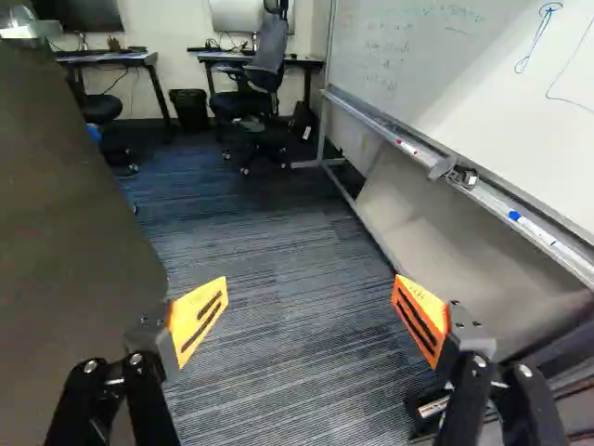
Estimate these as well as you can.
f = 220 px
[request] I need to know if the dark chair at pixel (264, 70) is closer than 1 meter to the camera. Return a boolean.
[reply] False
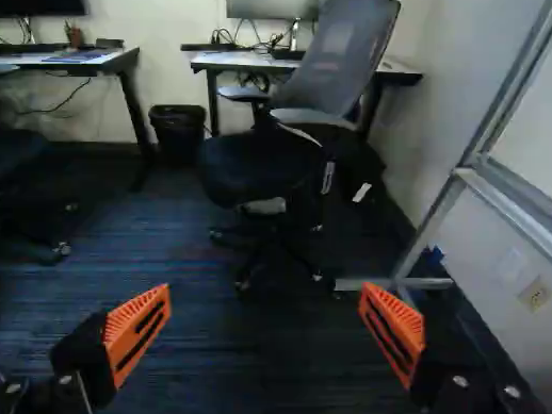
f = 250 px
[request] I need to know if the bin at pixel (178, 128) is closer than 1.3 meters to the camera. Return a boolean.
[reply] False
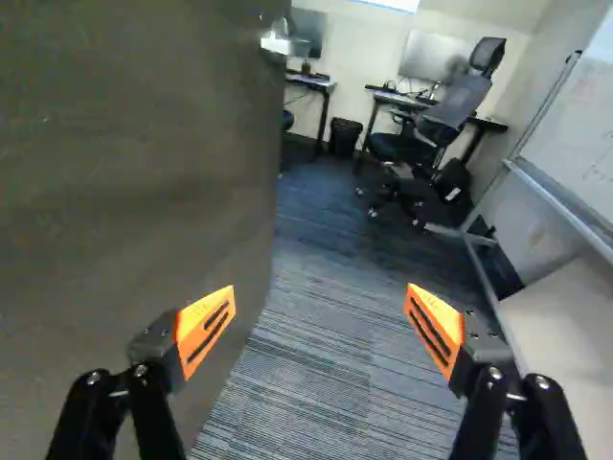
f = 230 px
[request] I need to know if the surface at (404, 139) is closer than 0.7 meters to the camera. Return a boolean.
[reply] False
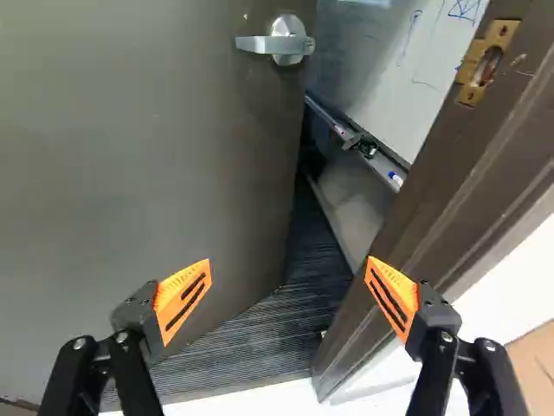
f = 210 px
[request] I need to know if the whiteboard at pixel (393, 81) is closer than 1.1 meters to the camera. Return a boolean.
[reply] True
